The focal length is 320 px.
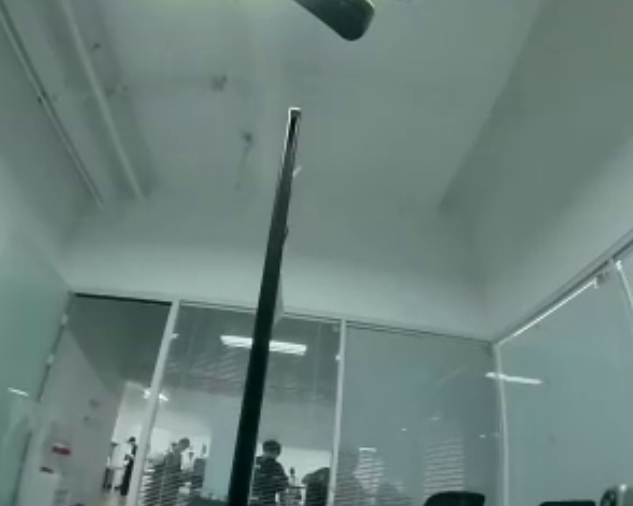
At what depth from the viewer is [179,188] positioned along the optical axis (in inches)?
116.40

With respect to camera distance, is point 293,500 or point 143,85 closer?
point 293,500

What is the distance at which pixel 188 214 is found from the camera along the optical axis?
2743mm

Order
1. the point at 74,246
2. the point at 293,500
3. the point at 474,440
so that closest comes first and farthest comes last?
the point at 293,500
the point at 474,440
the point at 74,246

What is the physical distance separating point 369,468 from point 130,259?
2383mm

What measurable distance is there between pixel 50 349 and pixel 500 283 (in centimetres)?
365.8

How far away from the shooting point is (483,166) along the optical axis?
2.757 m

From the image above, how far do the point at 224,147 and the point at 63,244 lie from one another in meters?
1.547

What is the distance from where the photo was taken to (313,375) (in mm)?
2082

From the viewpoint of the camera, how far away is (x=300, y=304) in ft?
7.665

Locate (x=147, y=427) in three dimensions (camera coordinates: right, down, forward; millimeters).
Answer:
(-1102, 1090, 1706)

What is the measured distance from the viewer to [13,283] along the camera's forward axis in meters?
1.668

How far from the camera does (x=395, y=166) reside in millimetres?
2829

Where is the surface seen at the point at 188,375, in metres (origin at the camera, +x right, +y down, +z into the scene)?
(-0.868, 0.803, 1.967)

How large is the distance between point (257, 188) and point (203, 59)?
45.99 inches

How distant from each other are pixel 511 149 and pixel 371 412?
232.7 cm

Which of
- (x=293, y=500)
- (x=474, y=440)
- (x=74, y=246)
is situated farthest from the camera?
(x=74, y=246)

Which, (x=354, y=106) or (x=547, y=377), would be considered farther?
(x=354, y=106)

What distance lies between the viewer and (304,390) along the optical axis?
2011mm

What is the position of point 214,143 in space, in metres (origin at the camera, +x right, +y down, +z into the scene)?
(-0.798, -0.923, 2.644)

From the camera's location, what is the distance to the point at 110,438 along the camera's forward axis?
1834 mm

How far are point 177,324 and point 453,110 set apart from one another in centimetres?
254.5

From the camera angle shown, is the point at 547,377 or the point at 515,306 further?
the point at 515,306
